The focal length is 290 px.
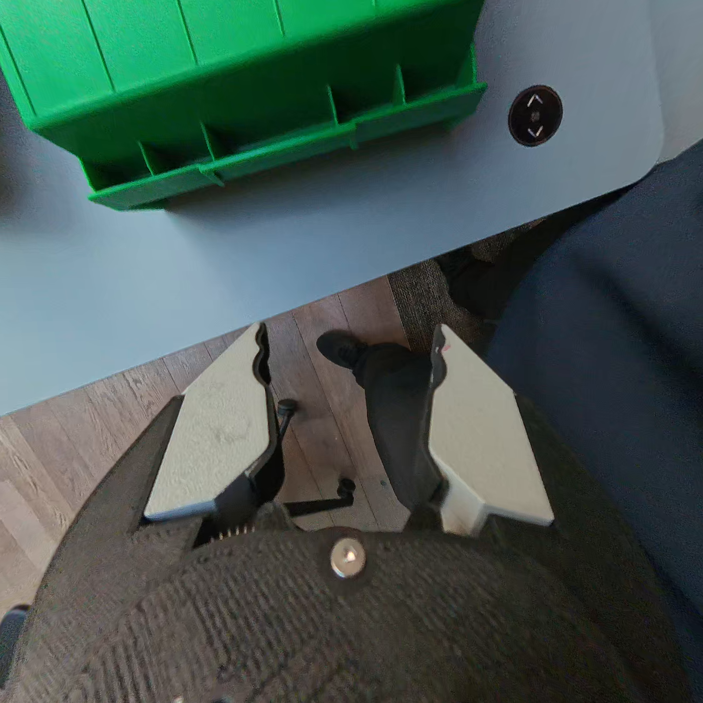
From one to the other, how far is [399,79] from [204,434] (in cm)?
16.4

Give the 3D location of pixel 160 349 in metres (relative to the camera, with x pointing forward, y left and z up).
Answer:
(0.244, 0.158, 0.001)

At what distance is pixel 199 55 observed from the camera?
11.1cm

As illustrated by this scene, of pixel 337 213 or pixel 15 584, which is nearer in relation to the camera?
pixel 337 213

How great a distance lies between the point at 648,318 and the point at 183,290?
0.968 feet

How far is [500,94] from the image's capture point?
7.72 inches

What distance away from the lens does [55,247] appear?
229 mm

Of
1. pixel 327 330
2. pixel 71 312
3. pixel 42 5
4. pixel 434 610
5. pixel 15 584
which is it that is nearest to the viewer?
pixel 434 610

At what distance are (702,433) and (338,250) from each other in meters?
0.21

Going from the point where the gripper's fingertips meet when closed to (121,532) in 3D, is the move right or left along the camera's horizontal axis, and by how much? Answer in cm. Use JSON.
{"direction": "left", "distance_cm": 4.4}

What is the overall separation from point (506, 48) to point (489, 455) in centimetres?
26.0

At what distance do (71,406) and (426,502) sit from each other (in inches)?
58.41

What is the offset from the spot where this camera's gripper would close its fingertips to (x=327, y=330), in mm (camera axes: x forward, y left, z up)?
(846, 82, 55)

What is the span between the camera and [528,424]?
8.0 cm

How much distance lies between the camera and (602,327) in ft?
0.54

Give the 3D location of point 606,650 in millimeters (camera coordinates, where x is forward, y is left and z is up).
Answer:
(42, -36, -42)

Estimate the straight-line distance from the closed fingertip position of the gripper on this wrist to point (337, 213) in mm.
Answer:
107

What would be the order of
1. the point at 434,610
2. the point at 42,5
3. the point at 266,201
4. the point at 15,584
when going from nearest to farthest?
1. the point at 434,610
2. the point at 42,5
3. the point at 266,201
4. the point at 15,584

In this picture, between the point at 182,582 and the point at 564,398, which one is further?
the point at 564,398

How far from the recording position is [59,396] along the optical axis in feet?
3.58

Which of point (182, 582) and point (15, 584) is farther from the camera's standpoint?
point (15, 584)

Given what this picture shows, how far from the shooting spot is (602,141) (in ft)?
0.66

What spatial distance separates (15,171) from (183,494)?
0.31m

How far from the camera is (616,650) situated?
1.68 inches

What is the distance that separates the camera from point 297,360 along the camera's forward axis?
102.7 centimetres

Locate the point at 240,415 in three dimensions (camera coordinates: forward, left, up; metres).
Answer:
(0.082, 0.031, -0.018)

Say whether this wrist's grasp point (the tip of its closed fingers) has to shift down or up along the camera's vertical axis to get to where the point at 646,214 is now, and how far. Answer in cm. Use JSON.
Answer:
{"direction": "up", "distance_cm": 6.2}
